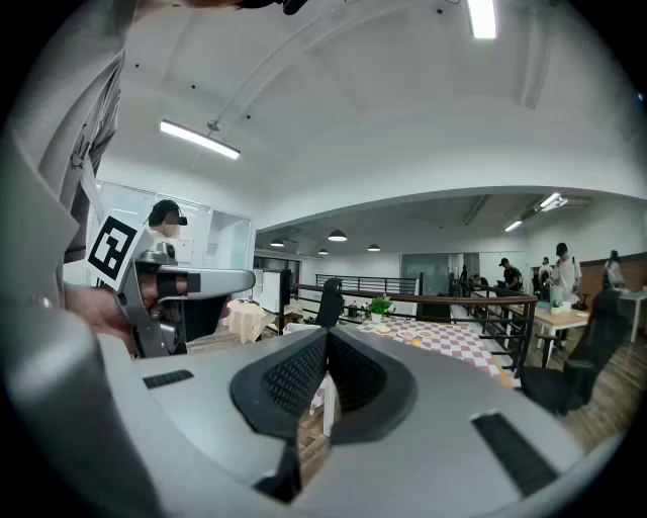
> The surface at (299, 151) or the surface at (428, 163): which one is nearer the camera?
surface at (428, 163)
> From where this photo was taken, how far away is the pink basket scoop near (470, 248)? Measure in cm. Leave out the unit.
No pink basket scoop visible.
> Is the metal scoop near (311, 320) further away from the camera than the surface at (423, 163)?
Not in frame.
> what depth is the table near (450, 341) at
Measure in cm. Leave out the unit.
84
